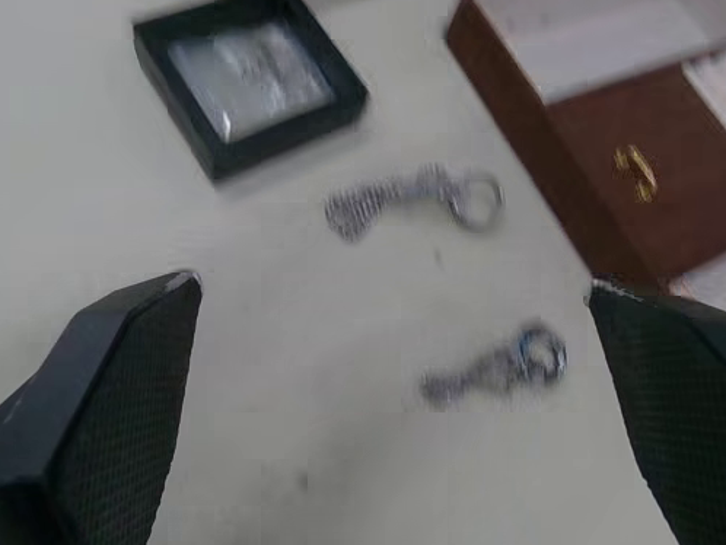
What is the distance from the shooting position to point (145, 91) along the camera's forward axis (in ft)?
0.699

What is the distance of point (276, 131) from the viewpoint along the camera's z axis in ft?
0.675

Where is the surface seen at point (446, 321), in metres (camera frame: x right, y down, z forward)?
(0.030, 0.018, 0.207)

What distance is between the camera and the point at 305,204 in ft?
0.693

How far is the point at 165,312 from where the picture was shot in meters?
0.084

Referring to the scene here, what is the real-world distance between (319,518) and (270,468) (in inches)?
0.81

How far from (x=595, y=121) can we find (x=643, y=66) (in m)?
0.063

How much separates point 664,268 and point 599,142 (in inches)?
2.15

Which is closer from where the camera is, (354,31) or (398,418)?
(398,418)

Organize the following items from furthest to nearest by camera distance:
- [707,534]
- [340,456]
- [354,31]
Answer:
[354,31], [340,456], [707,534]

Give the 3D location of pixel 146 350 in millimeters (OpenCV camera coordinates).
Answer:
(-29, 10, 76)

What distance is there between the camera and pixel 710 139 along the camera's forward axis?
239 mm

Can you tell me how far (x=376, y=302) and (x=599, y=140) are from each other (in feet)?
0.360

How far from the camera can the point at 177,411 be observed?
90 millimetres

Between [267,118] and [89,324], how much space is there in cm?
16.3

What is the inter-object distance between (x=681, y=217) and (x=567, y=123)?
0.184 ft

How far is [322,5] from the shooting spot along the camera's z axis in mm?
250

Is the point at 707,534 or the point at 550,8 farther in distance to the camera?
the point at 550,8

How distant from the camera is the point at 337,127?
0.221m

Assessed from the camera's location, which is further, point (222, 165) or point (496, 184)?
point (496, 184)

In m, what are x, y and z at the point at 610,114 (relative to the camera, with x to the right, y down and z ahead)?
(0.100, -0.064, 0.229)

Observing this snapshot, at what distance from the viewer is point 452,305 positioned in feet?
0.688

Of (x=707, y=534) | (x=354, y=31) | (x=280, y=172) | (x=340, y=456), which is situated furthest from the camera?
(x=354, y=31)
